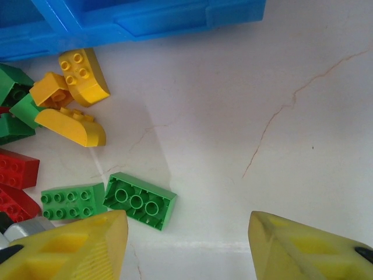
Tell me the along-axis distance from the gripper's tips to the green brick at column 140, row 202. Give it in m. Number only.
0.098
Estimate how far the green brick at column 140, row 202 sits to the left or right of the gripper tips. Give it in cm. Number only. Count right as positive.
-4.5
